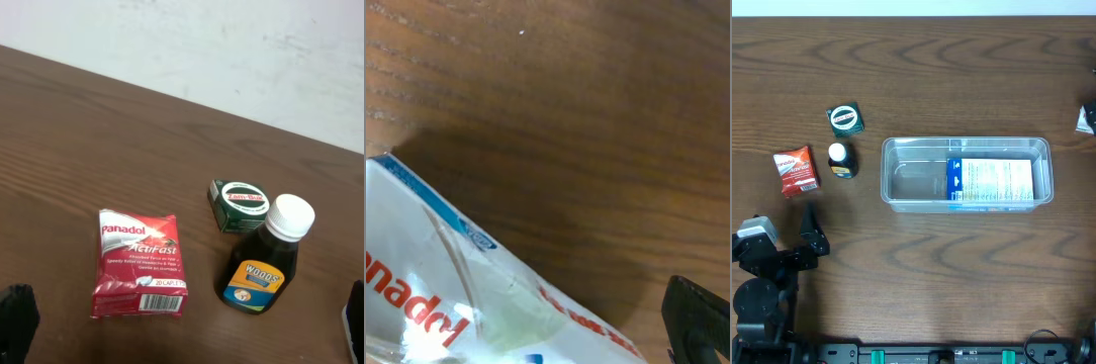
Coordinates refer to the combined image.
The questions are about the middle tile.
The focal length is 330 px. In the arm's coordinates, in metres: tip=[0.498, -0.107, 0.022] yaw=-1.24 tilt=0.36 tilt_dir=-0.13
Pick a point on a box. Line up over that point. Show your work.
Box: pixel (474, 288)
Where the gripper would land: (500, 301)
Gap right in the image ≈ -0.007 m
Gap up in the image ≈ 0.004 m
Image right, in the arm's axes = (cos(yaw), sin(yaw)) = (cos(-1.24), sin(-1.24)) = (0.325, -0.946)
Image up, in the arm's axes = (-sin(yaw), cos(yaw)) = (0.946, 0.325)
Move = gap right × image right + gap up × image up = -0.007 × (0.325, -0.946) + 0.004 × (0.946, 0.325) = (0.002, 0.008) m
New position = tip + move = (0.498, -0.107) + (0.002, 0.008) = (0.500, -0.099) m
Length of the move = √(0.002² + 0.008²) = 0.008 m
Lined up before moving (within 0.02 m)? 0.008 < 0.02, so yes
